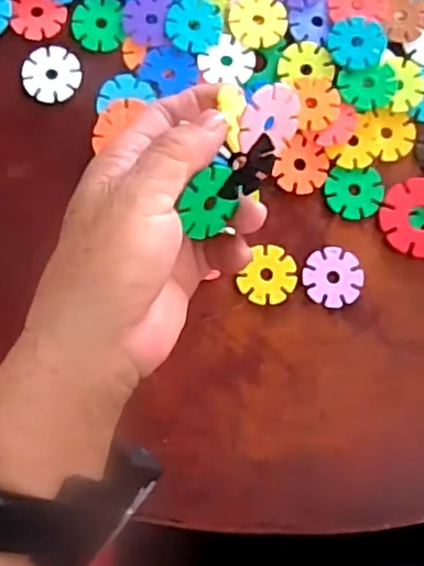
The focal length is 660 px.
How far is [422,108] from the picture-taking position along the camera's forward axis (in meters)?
0.373

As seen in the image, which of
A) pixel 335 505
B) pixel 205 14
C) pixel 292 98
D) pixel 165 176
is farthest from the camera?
pixel 205 14

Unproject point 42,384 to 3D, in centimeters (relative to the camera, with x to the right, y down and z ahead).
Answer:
(-6.0, 3.6, 23.0)

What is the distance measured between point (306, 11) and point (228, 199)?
159 millimetres

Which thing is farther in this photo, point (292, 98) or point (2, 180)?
point (2, 180)

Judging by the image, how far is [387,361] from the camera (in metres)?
0.350

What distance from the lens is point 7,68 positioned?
0.360m

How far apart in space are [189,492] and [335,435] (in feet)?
0.264

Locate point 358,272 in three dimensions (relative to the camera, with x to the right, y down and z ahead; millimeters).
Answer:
(78, -5, 355)

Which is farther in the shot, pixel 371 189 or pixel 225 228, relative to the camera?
pixel 371 189

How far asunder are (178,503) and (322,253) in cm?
15.0

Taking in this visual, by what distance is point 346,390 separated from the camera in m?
0.345

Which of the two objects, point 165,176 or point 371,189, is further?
point 371,189

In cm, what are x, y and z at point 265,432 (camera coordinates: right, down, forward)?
(2.8, 7.7, 33.7)

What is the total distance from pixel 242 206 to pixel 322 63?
131 millimetres

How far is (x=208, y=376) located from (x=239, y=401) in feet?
0.067

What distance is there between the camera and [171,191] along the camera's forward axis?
0.817 feet

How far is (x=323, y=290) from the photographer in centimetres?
35.3

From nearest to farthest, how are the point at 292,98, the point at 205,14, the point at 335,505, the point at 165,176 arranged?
the point at 165,176
the point at 292,98
the point at 335,505
the point at 205,14

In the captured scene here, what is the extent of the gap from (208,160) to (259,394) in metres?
0.135

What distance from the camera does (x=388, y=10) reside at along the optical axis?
375 mm

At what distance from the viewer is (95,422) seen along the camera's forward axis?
0.810ft

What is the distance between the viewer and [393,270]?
1.177 feet
